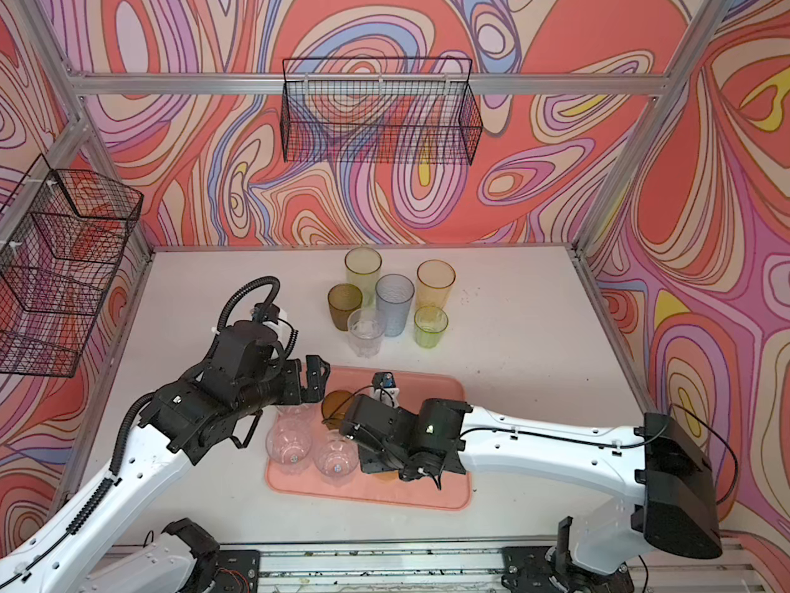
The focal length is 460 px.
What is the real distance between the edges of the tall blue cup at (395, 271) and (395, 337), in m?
0.152
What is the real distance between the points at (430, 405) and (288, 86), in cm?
67.0
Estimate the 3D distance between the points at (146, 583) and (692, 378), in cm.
98.3
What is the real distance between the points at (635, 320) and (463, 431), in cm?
75.1
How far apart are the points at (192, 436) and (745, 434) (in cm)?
87.9
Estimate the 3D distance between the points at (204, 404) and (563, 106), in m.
0.940
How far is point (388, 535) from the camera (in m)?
0.798
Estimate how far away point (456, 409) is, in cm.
54.6
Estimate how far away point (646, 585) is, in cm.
69.3
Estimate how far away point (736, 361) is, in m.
0.774
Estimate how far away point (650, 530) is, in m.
0.447
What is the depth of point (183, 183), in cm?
111.4
